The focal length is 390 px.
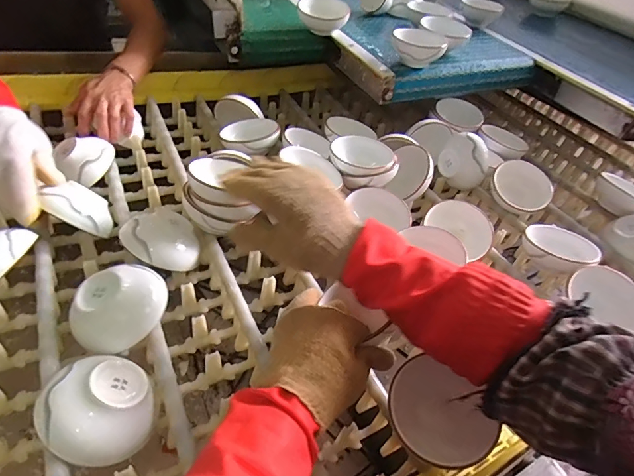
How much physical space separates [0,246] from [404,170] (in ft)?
1.983

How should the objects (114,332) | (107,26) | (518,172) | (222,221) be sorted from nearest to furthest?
(114,332)
(222,221)
(518,172)
(107,26)

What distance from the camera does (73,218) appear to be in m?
0.522

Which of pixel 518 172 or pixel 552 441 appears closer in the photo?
pixel 552 441

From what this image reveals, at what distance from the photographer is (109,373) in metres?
0.392

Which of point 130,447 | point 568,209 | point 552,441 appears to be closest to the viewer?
point 552,441

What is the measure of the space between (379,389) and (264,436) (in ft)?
0.580

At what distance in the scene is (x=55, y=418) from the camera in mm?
355

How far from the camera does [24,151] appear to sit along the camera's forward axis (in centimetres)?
50.4

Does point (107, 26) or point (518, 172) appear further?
point (107, 26)

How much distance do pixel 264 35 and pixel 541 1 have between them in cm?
78.5

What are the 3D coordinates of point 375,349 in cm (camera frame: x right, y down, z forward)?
(6.4, 12.1, 41.7)

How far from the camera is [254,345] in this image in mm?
466

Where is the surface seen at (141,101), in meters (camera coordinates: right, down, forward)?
(-0.375, -0.292, 0.848)

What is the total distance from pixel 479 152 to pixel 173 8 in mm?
1006

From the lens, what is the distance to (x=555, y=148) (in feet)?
2.881

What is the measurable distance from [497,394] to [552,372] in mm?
51

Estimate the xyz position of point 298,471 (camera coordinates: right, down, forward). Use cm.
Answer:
(-1.4, 17.9, 29.9)

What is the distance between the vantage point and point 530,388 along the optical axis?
30.3cm

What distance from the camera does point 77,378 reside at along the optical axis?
378mm

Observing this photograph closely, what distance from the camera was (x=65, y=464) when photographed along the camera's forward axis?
35.4cm

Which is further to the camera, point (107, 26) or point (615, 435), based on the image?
point (107, 26)

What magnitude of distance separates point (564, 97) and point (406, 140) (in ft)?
1.323
